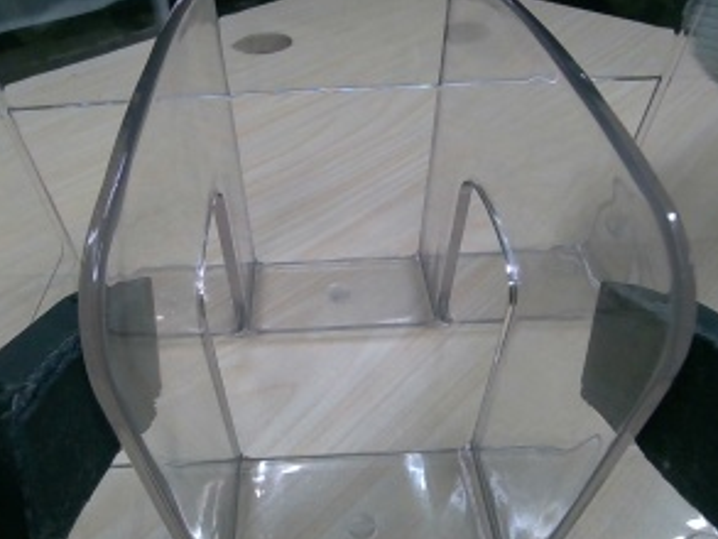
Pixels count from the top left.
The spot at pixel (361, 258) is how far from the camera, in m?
I'd estimate 0.252 m.
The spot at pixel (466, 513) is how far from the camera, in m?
I'd estimate 0.165 m.
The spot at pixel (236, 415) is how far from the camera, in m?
I'd estimate 0.193 m.
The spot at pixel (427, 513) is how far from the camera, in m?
I'd estimate 0.166 m.
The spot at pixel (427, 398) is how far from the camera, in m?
I'd estimate 0.200 m.
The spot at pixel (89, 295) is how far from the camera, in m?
I'd estimate 0.062 m.
